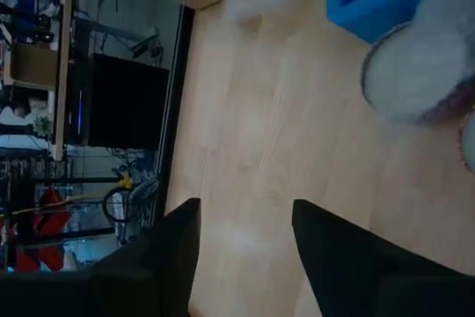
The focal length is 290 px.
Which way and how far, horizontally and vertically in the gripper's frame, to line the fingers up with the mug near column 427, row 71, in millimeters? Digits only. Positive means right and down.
111, -48
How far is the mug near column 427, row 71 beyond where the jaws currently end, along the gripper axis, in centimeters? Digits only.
7.5
